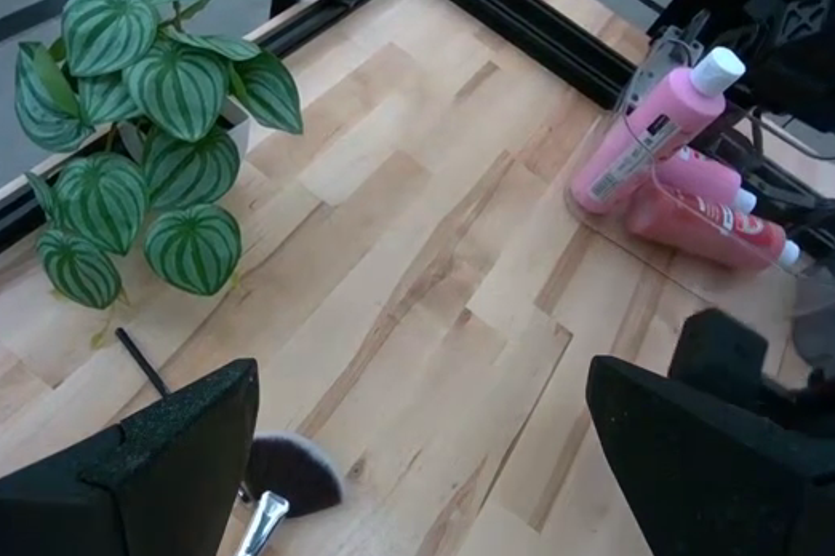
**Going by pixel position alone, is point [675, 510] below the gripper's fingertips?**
yes

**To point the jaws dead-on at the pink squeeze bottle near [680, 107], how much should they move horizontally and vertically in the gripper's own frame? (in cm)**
21.4 to the right and 5.1 up

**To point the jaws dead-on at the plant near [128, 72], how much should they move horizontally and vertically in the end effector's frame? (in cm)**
14.8 to the left and 7.0 up

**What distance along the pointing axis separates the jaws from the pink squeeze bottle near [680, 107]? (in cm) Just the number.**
30.8

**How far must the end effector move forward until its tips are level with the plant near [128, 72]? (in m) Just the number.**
0.210

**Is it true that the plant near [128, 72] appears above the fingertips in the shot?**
yes

